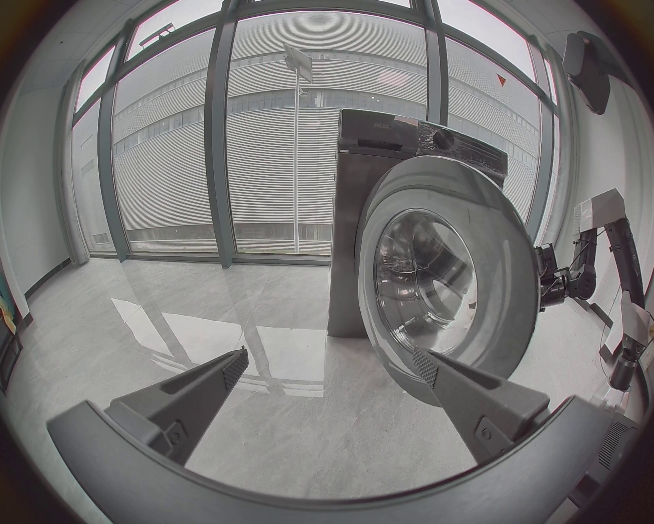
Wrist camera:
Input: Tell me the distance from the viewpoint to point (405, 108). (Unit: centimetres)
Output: 90.6
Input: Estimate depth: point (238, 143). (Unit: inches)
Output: 40.0
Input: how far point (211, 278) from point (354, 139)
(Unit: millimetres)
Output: 1245
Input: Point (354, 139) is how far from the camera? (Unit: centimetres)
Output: 40.0
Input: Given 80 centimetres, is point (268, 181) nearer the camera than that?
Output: no
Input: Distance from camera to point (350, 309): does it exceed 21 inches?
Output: yes
